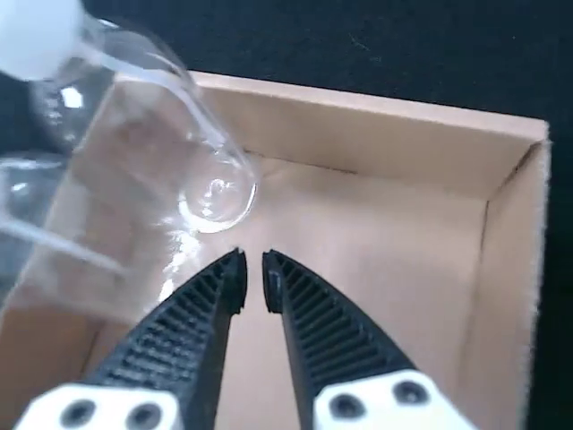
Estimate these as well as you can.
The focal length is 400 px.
Query: Let me know the depth of the spot at pixel (227, 295).
Result: About 118 mm.
Query: I'd like the distance from the camera to the spot at pixel (359, 147).
Result: About 159 mm.
Query: Distance, the spot at pixel (227, 295) to the spot at pixel (314, 23)?
Result: About 152 mm.
